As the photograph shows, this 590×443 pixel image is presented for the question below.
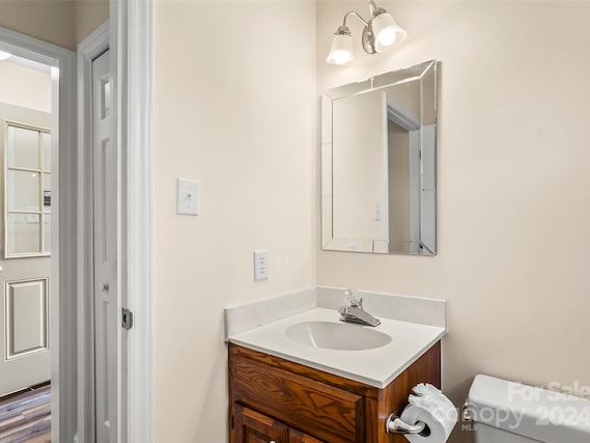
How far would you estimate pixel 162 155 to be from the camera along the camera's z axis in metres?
1.02

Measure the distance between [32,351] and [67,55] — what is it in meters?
2.05

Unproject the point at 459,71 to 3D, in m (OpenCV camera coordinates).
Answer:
(0.59, -0.54, 1.30)

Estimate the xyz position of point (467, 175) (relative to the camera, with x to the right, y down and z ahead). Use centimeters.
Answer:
(61, -16, 128)

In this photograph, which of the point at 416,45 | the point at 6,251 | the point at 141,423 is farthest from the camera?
the point at 6,251

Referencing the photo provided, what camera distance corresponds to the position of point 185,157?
1083mm

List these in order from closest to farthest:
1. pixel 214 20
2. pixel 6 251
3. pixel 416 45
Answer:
pixel 214 20
pixel 416 45
pixel 6 251

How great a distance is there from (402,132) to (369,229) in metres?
0.41

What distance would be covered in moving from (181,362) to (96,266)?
93 centimetres

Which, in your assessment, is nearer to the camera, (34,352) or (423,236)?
(423,236)

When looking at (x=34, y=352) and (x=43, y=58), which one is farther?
(x=34, y=352)

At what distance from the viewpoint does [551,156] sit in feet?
3.73

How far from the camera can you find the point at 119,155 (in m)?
1.01

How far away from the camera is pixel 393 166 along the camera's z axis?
145 cm

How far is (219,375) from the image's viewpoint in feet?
3.89

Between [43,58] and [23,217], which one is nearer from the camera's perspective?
[43,58]

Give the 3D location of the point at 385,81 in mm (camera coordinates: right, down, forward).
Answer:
(367, -572, 1461)

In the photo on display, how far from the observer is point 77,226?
1771 millimetres

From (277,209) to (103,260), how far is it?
90cm

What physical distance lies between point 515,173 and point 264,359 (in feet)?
3.32

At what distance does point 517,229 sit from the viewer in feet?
3.90

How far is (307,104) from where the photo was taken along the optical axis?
161 cm

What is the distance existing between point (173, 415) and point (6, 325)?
2092 mm
